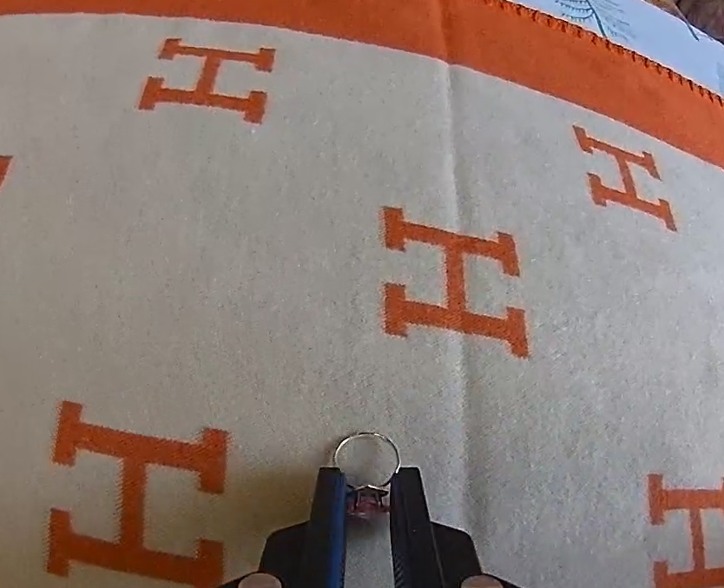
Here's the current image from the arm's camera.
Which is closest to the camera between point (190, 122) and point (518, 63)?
Point (190, 122)
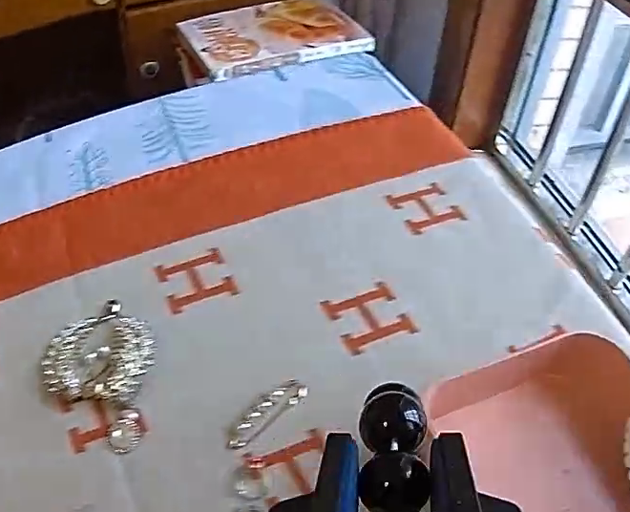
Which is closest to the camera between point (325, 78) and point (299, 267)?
Point (299, 267)
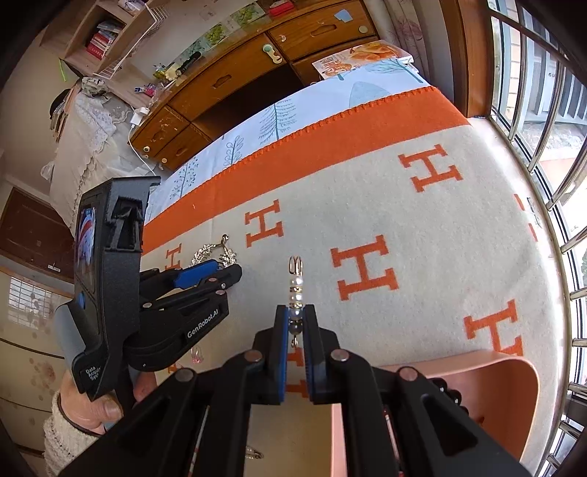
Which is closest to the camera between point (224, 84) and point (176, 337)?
Point (176, 337)
